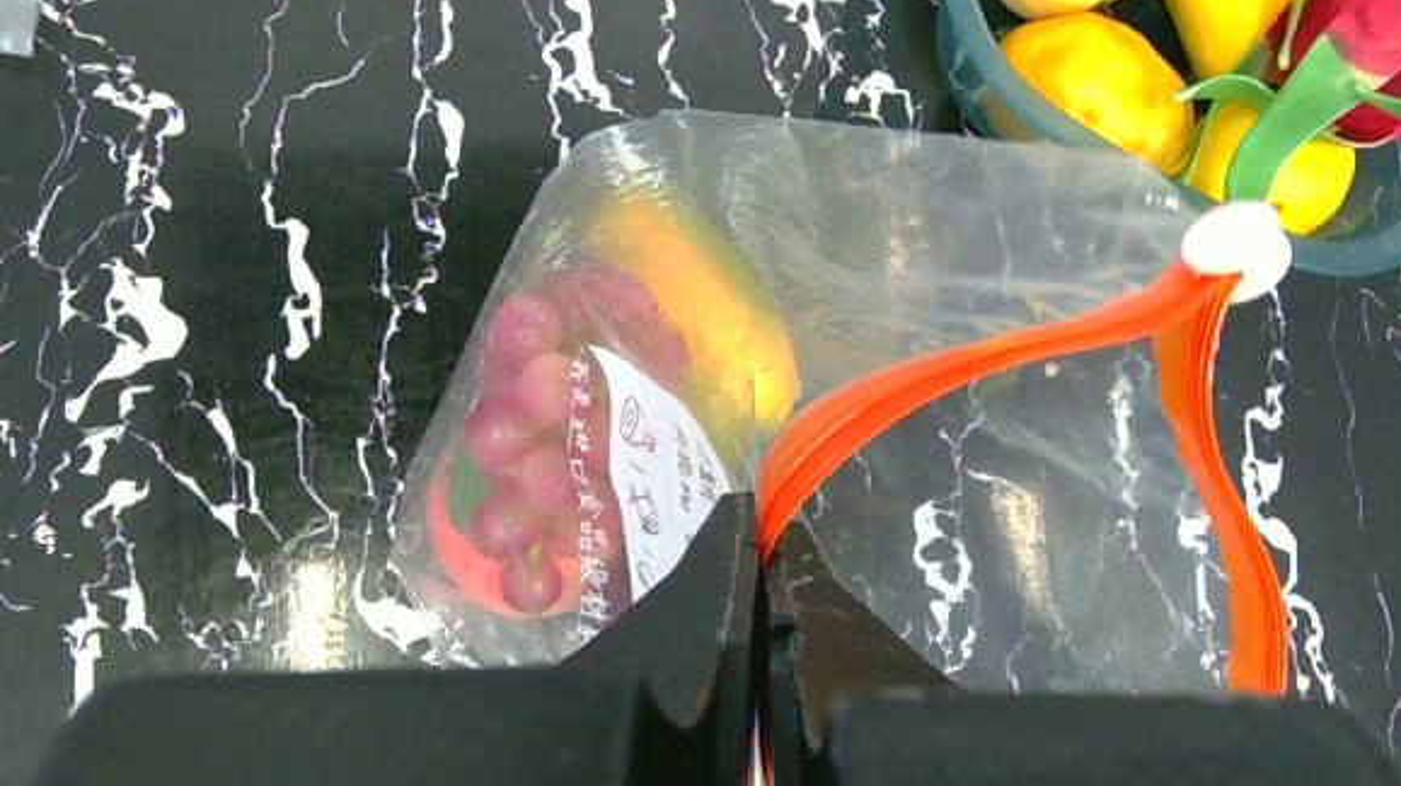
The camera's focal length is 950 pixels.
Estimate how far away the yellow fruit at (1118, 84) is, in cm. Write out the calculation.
True span ≈ 8.1 cm
Endpoints: (1026, 25), (1191, 130)
Span in pixels = sqrt((1191 - 1026)^2 + (130 - 25)^2) = 196 px
Depth = focal length * true span / span in pixels = 950 * 8.1 / 196 = 39.3 cm
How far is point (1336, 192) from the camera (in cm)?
39.2
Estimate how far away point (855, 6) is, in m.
0.417
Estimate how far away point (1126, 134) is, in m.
0.378
